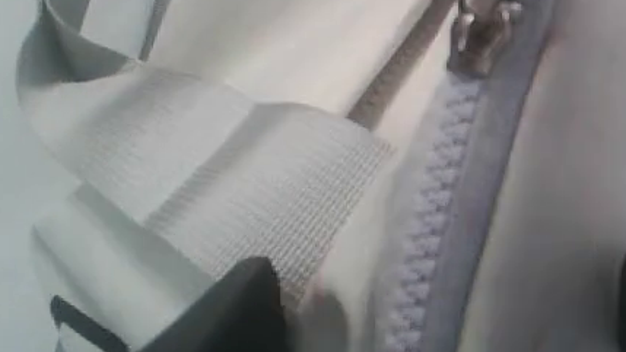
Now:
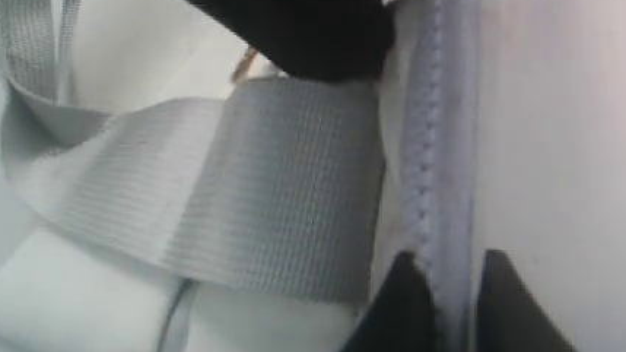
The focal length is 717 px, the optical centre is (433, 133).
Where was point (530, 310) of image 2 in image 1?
on the gripper
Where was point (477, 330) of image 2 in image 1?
on the gripper
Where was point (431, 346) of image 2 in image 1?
on the gripper
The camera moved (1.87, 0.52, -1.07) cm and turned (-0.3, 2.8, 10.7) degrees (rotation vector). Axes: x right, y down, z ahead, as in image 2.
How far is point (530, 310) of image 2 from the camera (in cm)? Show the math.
In image 1: it moves with the camera, so can't triangulate
Depth by eye ≈ 9.5 cm
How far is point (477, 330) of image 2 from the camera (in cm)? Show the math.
In image 1: it moves with the camera, so can't triangulate
Depth by eye ≈ 9.4 cm
